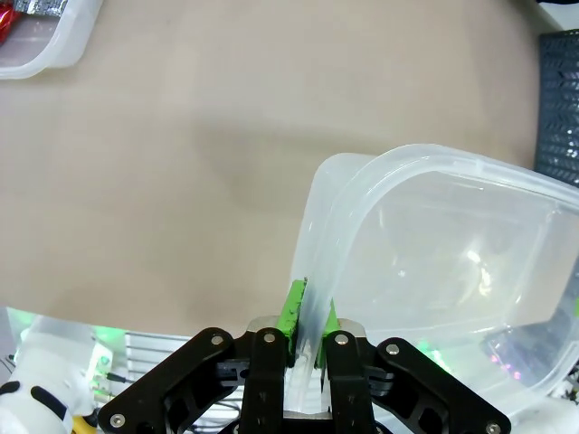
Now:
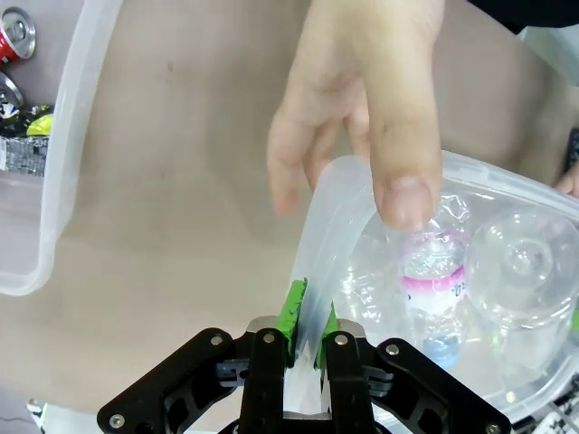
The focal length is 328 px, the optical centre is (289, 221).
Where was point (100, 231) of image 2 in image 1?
[104, 75]
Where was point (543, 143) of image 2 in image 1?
[512, 38]
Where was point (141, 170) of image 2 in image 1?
[149, 19]
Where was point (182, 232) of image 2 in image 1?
[180, 72]
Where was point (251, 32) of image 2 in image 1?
out of view
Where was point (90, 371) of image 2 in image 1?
[69, 249]
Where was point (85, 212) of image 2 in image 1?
[92, 58]
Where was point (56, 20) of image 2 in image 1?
out of view
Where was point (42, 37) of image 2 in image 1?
out of view
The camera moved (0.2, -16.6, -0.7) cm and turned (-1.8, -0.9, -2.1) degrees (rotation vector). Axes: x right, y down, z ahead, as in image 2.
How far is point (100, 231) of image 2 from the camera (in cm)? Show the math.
Same point in image 1: (104, 75)
Lens distortion: too large to triangulate
Estimated depth ≈ 26.6 cm
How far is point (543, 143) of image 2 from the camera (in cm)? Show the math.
Same point in image 1: (512, 38)
Lens distortion: too large to triangulate
Estimated depth ≈ 34.6 cm
